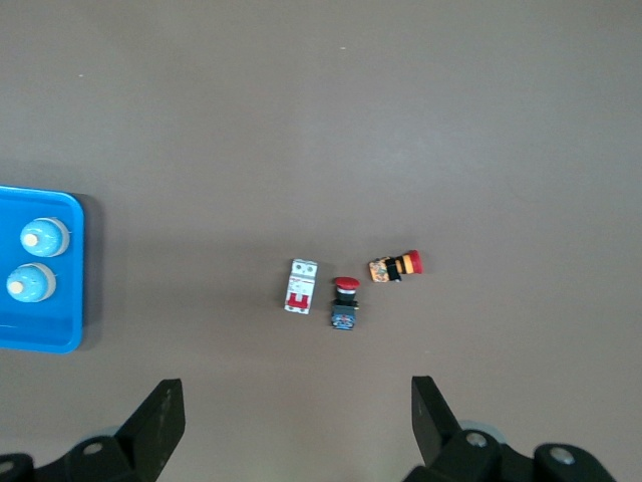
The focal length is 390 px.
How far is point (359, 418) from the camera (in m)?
0.65
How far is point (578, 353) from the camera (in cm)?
62.6
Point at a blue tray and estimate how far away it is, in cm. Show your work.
Position in the image: (47, 325)
Edge pixels: (42, 191), (42, 350)
Apparent size = 350 - 191 = 159 px
Actual size ≈ 25.9 cm
Depth = focal length · actual size / apparent size = 390 · 25.9 / 159 = 63.5 cm
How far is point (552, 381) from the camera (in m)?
0.63
